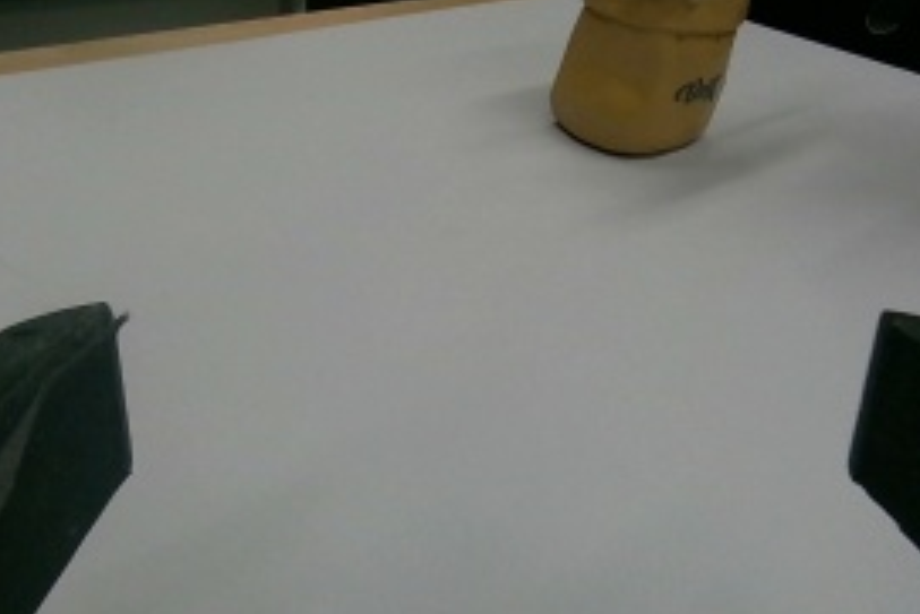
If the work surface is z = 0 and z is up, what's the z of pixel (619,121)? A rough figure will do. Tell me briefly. It's 2 centimeters up.
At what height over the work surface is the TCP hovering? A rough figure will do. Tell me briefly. The tips are 8 centimeters up.
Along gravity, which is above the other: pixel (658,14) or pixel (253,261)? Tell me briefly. It's pixel (658,14).
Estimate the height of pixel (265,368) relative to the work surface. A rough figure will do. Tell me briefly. It's 0 centimeters up.
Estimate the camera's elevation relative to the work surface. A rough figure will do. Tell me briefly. The camera is at 15 centimeters.
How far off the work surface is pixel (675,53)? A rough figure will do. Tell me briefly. Its height is 5 centimeters.
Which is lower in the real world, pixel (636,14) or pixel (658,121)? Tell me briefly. Pixel (658,121) is lower.
